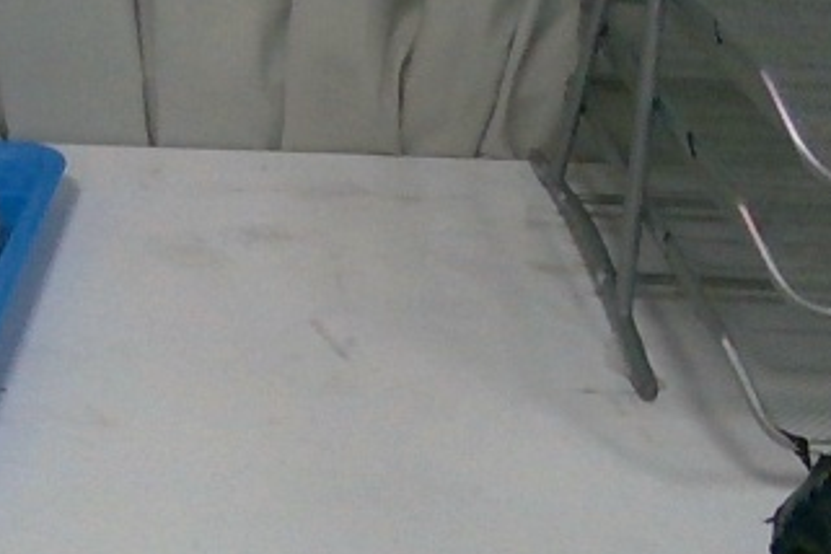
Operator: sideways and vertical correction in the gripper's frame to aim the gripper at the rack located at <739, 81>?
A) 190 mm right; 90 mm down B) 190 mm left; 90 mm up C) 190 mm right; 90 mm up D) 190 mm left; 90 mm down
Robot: A) 190 mm right; 90 mm down
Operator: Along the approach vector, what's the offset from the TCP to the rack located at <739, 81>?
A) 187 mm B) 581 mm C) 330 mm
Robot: C) 330 mm
